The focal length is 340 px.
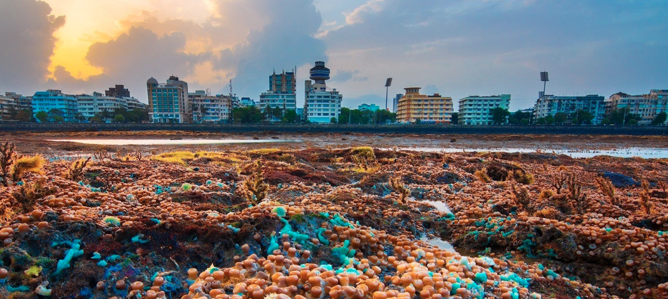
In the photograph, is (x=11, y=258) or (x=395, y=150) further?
(x=395, y=150)

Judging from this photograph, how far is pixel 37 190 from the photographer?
700 centimetres

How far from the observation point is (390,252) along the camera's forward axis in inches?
245

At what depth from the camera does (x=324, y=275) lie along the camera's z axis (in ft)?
15.3

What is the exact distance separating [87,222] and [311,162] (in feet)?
46.5

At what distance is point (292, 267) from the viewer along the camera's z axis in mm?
4898

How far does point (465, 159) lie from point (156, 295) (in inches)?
685

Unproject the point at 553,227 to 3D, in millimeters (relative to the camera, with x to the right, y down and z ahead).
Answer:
(4424, 1562, 6797)

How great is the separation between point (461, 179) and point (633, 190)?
5893 millimetres

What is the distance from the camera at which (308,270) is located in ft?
15.7

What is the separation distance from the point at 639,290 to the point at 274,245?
19.0ft

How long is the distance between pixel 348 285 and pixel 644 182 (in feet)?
37.6

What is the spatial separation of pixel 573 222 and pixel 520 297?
4140 mm

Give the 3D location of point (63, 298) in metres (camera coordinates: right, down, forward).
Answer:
(-3.34, 1.84, 4.16)

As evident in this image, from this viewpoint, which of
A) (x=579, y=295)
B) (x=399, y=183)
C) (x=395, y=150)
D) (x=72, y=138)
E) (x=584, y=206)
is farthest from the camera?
(x=72, y=138)

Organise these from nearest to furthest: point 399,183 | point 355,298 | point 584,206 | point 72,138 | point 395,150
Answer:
1. point 355,298
2. point 584,206
3. point 399,183
4. point 395,150
5. point 72,138

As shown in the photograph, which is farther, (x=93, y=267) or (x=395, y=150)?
(x=395, y=150)

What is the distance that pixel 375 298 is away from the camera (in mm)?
4184

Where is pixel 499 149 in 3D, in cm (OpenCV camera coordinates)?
(1621, 3, 3312)

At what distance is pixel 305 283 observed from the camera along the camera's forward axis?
4523mm

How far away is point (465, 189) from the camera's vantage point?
12.2 meters

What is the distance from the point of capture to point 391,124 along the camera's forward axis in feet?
252

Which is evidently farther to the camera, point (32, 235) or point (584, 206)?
point (584, 206)
